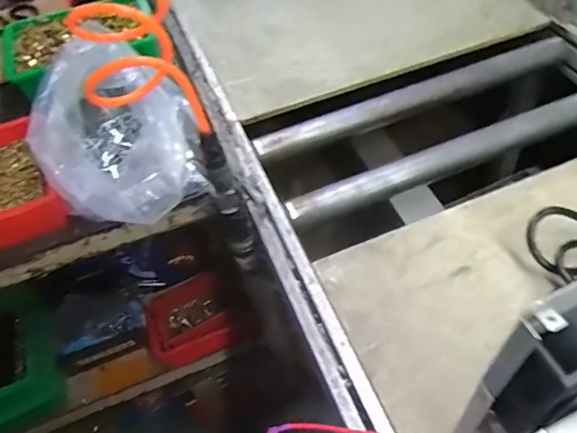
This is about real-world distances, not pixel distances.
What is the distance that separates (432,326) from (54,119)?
21.48 inches

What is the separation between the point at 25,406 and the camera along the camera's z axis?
2.850 ft

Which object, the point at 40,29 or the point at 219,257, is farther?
the point at 219,257

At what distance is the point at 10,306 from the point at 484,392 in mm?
965

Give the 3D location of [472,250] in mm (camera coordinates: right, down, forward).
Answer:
(224, 41, 579)

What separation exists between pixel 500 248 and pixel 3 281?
629 mm

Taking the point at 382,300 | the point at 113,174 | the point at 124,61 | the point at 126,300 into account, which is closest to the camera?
the point at 124,61

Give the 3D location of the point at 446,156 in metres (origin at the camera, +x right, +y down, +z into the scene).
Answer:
(0.236, -0.090, 0.718)

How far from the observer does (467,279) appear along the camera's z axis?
55.3 centimetres

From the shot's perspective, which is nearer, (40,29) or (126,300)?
(40,29)

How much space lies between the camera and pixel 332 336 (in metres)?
0.53

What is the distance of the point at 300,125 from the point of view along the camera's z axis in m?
0.80

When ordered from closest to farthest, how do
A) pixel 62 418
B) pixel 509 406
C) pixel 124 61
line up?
pixel 509 406
pixel 124 61
pixel 62 418

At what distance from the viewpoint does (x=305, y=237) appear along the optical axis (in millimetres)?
920

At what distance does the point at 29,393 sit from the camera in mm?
848

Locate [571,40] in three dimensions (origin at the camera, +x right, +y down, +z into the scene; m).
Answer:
(0.525, -0.326, 0.886)

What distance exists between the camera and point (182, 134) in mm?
710

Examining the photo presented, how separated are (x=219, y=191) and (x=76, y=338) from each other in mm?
564

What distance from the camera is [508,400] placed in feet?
1.02

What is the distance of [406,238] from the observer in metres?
0.60

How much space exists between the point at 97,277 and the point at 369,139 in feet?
2.08

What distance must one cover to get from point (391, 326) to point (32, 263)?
46.1 cm
